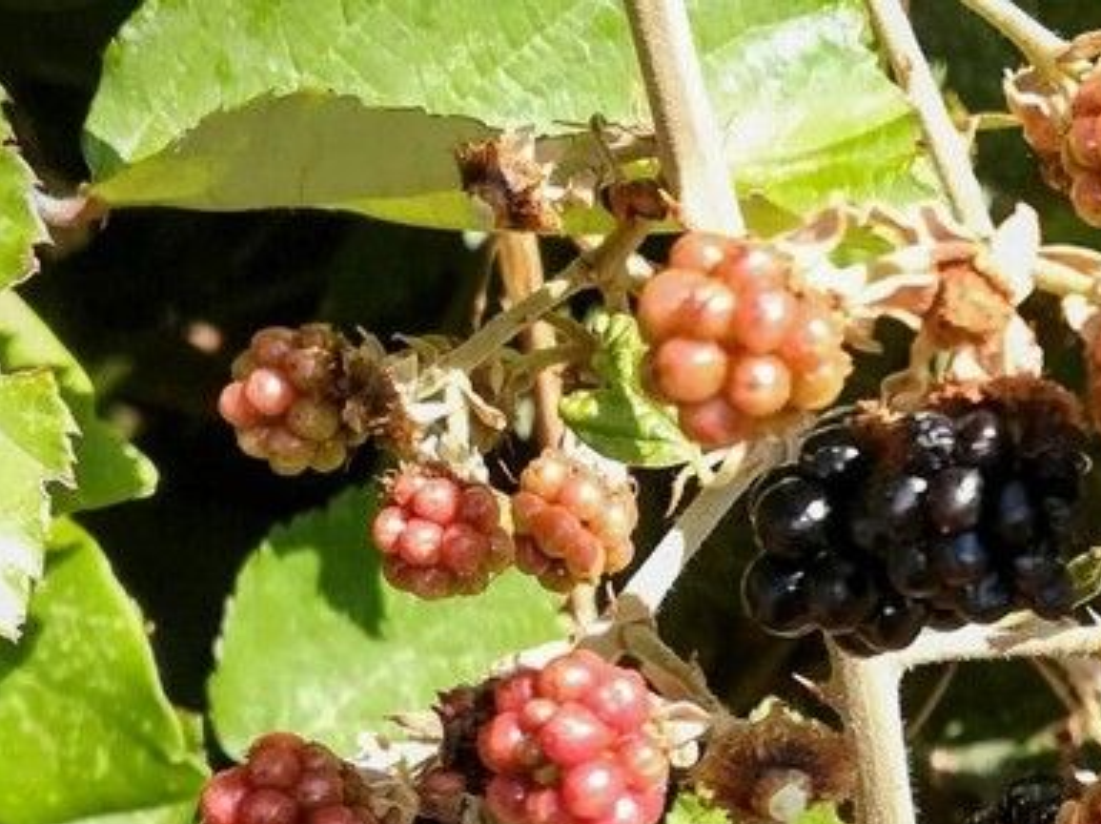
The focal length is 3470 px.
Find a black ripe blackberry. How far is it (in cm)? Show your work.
Position in the image: (922, 522)
Endpoints: (744, 585), (1085, 459)
Apparent size = √((1085 - 744)² + (585 - 459)²) = 364 px
Real size ≈ 2.1 cm
Depth = focal length × real size / apparent size = 3470 × 2.1 / 364 = 20.0 cm
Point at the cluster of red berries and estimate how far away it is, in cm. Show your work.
Position in the image: (739, 339)
Endpoints: (667, 267), (807, 410)
Apparent size = √((807 - 667)² + (410 - 267)²) = 200 px
Real size ≈ 1.1 cm
Depth = focal length × real size / apparent size = 3470 × 1.1 / 200 = 19.1 cm
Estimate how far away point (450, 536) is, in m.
0.236
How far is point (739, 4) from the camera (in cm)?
28.6
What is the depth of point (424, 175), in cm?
25.2
